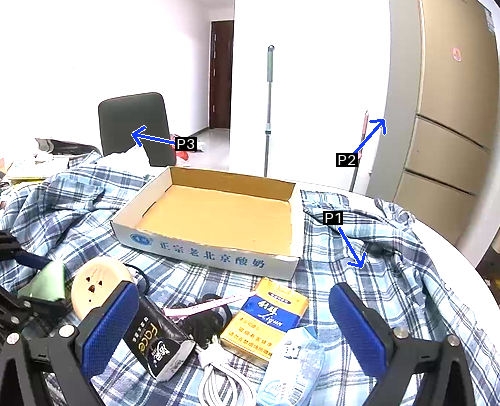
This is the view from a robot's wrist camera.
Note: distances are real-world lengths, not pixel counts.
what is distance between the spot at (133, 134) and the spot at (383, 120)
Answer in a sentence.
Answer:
The distance from the spot at (133, 134) to the spot at (383, 120) is 140.2 centimetres.
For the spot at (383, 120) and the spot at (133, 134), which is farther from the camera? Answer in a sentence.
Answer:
Of the spot at (383, 120) and the spot at (133, 134), the camera is farther from the spot at (383, 120).
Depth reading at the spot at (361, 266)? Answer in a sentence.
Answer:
From the lens, the spot at (361, 266) is about 28.1 centimetres away.
